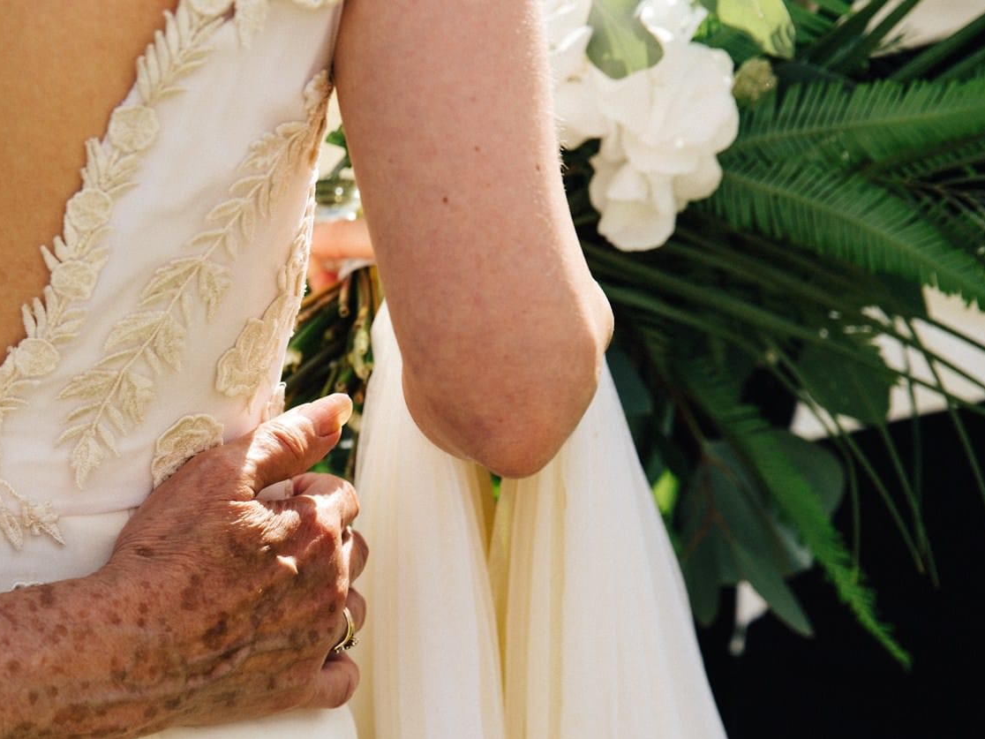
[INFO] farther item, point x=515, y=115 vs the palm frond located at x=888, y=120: The palm frond located at x=888, y=120
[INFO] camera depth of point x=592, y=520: 102.9cm
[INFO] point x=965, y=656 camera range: 156.6cm
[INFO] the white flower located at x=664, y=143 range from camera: 114.0cm
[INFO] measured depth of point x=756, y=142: 118.1cm
